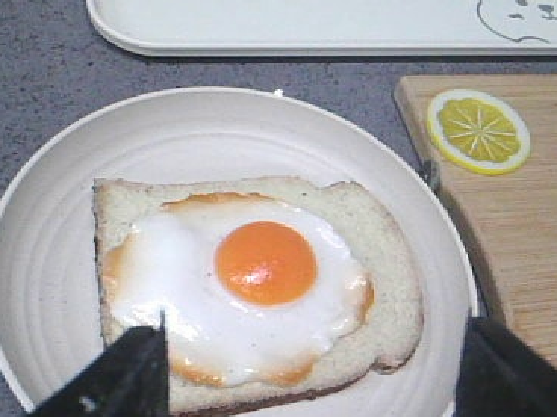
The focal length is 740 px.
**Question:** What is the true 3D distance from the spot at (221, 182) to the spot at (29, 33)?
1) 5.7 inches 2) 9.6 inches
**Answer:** 1

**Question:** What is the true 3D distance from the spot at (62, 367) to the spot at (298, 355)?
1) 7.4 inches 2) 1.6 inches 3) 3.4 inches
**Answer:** 3

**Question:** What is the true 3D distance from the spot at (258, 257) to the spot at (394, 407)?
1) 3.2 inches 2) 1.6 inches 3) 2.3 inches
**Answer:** 1

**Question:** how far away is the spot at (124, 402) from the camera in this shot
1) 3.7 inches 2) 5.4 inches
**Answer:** 1

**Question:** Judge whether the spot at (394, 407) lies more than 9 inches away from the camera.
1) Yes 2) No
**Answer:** 1

